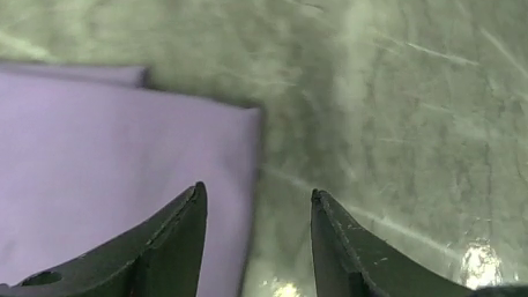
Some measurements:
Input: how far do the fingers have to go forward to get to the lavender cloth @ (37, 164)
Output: Something like 4.4 cm.
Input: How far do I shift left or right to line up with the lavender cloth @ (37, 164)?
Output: Roughly 10.6 cm to the left for the lavender cloth @ (37, 164).
